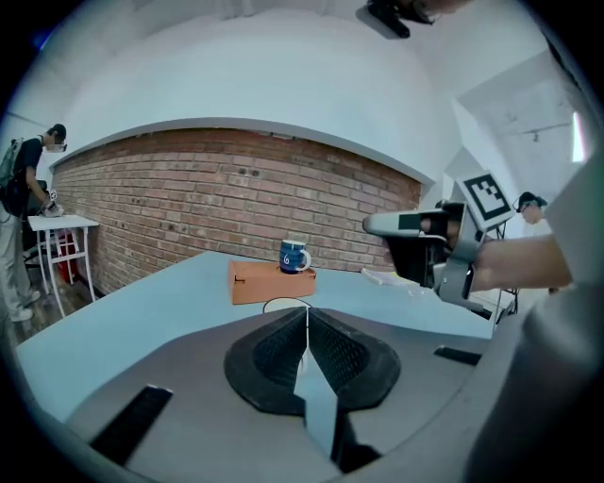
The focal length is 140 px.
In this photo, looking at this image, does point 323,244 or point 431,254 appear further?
point 323,244

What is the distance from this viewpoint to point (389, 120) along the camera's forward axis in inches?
23.12

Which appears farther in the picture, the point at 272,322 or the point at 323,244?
the point at 323,244

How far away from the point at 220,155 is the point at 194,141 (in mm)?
210

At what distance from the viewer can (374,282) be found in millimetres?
658

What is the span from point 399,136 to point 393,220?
2.742ft

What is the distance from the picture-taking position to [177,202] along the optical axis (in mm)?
629

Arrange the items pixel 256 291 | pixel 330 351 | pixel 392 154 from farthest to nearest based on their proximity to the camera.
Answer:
pixel 392 154, pixel 256 291, pixel 330 351

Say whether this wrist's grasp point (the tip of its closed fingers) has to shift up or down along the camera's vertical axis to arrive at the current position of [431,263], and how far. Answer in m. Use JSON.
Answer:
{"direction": "up", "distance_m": 0.023}

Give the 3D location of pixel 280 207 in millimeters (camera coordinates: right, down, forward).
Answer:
(-117, -173, 710)

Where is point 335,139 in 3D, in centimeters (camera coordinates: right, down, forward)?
(15.3, -49.2, 59.4)

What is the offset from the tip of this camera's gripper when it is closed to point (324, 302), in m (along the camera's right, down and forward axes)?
(0.054, 0.132, 0.298)

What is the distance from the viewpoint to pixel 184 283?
33.0 centimetres

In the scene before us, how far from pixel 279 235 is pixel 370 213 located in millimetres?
530

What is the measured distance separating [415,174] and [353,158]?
0.405 meters

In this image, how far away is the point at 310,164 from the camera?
0.703m

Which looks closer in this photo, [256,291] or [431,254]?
[431,254]

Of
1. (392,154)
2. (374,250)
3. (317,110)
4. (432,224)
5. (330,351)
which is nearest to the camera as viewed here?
(330,351)

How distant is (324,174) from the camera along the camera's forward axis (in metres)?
0.718

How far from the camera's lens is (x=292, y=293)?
393 mm

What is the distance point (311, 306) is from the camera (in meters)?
0.375

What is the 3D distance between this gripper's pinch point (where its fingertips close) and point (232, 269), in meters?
0.291

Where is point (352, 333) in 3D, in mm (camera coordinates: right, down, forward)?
(26, 49, 65)

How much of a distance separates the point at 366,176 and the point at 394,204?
0.836ft

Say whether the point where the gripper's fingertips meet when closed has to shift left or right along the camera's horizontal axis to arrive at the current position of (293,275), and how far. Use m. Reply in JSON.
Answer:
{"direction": "left", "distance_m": 0.035}

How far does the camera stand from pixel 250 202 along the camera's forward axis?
687 mm

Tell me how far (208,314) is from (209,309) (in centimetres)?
1.7
